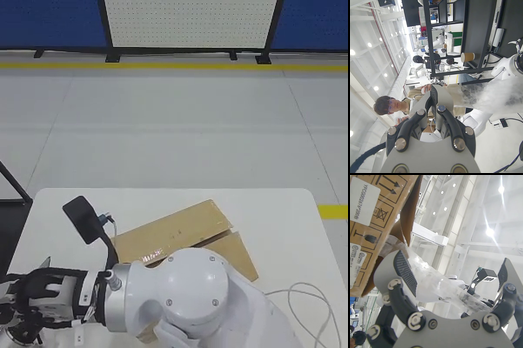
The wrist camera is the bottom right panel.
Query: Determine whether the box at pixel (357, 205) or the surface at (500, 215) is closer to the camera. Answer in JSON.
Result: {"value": "box at pixel (357, 205)"}
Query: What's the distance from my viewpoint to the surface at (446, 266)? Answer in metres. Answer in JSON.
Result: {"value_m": 6.25}
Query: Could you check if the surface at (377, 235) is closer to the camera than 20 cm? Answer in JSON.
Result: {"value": true}
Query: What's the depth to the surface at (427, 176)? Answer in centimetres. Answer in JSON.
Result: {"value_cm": 540}
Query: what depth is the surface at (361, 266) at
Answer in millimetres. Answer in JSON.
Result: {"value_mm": 176}
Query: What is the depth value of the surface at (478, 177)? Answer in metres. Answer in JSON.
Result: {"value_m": 4.95}
